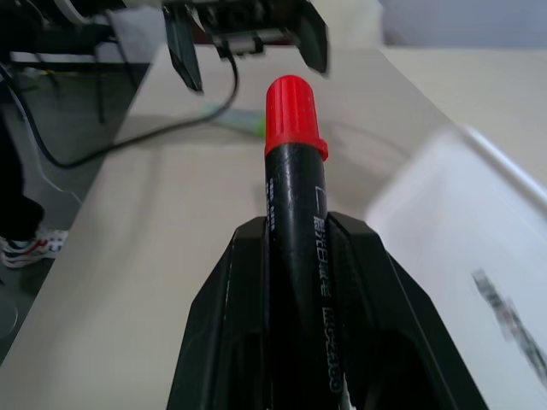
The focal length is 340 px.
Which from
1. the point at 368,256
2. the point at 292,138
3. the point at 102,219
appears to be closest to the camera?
the point at 368,256

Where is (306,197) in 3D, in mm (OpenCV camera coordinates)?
(10, -2, 92)

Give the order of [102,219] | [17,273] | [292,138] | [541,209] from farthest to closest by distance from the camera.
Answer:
[17,273] → [102,219] → [541,209] → [292,138]

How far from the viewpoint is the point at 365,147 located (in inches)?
13.46

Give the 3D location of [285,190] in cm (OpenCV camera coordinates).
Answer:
(0.4, -0.4, 9.4)

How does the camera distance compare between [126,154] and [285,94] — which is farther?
[126,154]

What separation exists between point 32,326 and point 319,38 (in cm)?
24.8

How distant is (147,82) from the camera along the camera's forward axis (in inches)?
17.18

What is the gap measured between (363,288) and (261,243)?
0.025m

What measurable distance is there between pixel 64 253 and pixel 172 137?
157 millimetres

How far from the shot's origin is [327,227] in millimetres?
90

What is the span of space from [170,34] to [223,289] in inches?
7.57

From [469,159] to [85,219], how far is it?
26.1 centimetres

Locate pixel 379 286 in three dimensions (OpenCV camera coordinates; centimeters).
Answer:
(2.1, 1.5, 6.3)

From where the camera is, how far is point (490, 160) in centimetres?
17.0

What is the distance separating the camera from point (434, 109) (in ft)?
1.395

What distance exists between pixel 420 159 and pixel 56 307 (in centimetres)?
24.1

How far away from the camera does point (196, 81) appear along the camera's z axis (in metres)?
0.197

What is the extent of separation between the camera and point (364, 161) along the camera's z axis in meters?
0.321

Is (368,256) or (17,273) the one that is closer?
(368,256)

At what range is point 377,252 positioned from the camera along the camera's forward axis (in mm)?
72

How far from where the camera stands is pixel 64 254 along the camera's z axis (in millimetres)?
229

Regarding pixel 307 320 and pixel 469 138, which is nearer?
pixel 307 320
